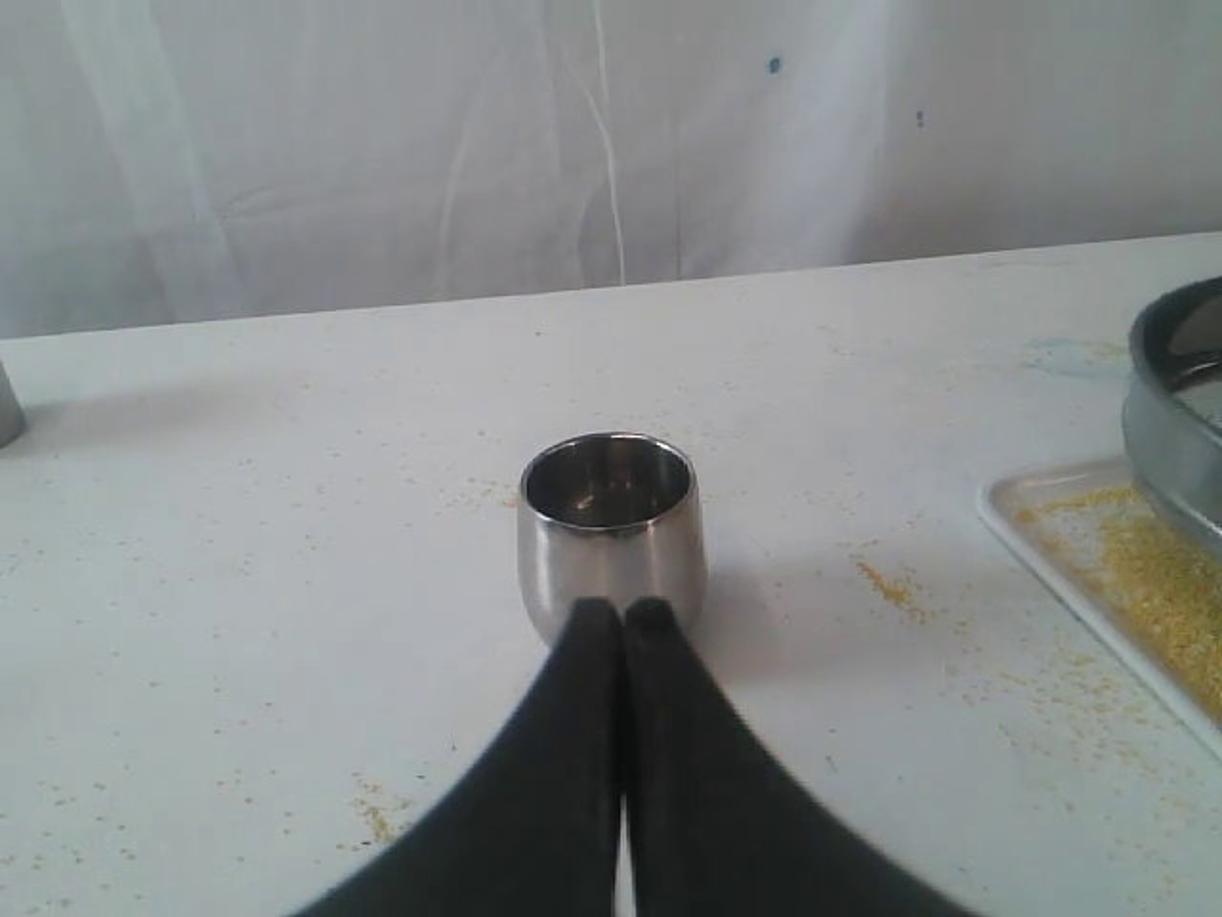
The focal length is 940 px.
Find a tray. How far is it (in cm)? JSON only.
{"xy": [1072, 520], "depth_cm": 43.6}
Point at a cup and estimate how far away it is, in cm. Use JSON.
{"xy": [608, 501], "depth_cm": 38.6}
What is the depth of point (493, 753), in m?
0.08
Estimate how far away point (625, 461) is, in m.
0.38
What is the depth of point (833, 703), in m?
0.35
